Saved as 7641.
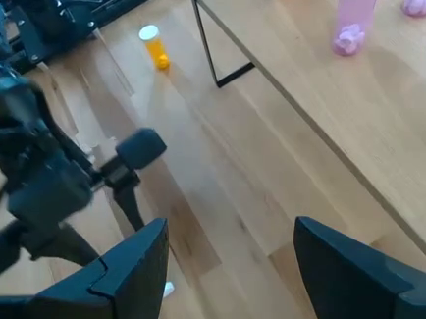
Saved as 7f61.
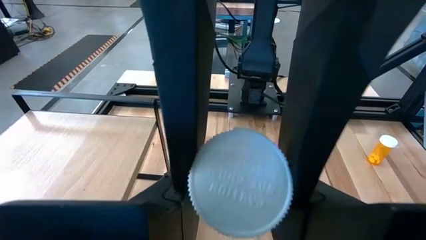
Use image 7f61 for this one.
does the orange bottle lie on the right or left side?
right
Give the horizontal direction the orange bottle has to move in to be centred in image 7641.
right
